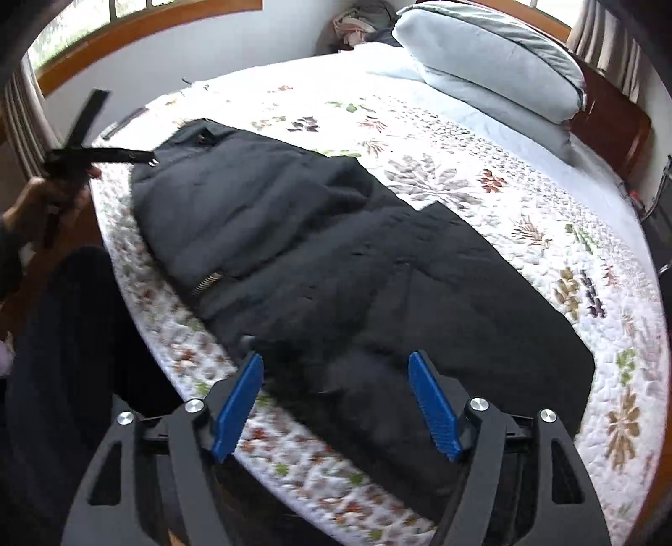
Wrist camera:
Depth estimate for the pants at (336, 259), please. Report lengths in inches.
about 8.9in
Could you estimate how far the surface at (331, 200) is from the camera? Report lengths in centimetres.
about 25.7cm
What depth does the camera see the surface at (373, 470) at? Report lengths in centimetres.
about 15.7cm
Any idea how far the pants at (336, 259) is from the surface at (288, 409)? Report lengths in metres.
about 0.134m
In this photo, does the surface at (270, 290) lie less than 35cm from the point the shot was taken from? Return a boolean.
true
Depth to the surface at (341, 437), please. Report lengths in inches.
about 6.5in
